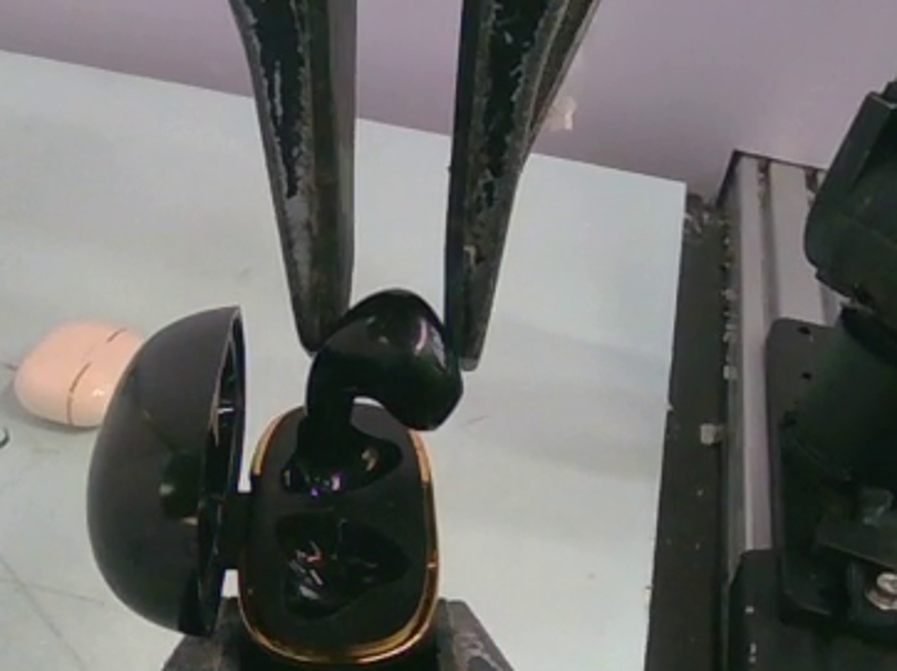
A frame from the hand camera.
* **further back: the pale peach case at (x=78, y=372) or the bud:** the pale peach case
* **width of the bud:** 17mm
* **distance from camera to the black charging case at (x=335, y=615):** 116mm
